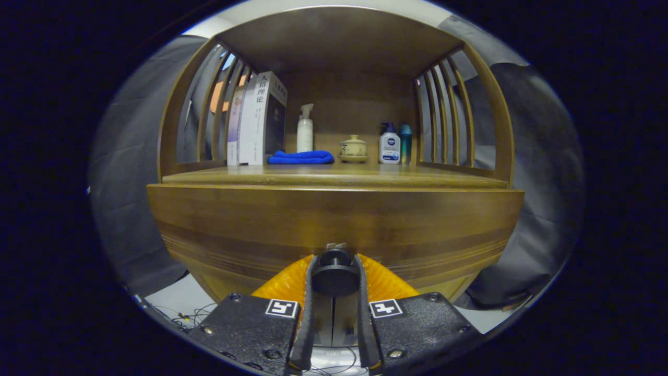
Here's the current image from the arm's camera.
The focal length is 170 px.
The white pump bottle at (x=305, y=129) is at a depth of 17.1 inches.
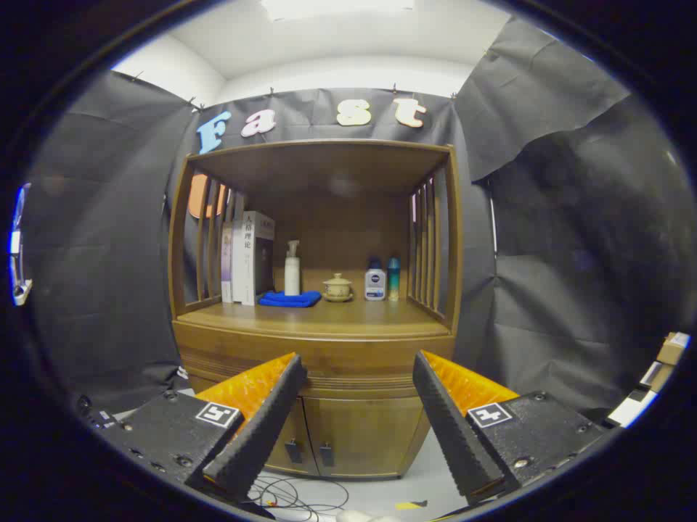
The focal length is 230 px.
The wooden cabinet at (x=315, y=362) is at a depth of 14.4 inches.
